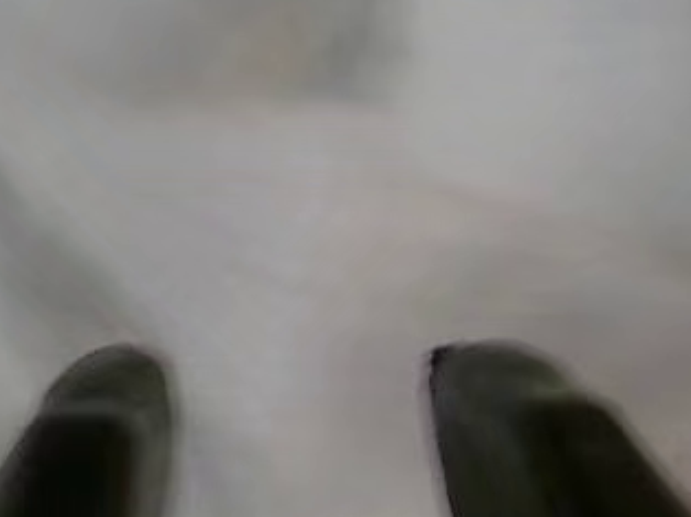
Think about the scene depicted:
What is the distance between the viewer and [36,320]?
60.3 centimetres

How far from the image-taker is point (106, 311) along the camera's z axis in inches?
24.07

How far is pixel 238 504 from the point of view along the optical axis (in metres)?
0.624

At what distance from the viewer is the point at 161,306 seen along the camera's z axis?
617 mm

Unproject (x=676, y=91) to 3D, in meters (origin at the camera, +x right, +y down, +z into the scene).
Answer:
(0.283, -0.143, 0.799)

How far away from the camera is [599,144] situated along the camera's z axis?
0.771m

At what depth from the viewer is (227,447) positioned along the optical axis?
0.624 meters

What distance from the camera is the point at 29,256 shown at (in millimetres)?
605

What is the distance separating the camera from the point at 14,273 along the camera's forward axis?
0.602 metres

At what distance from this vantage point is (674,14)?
79.8 centimetres
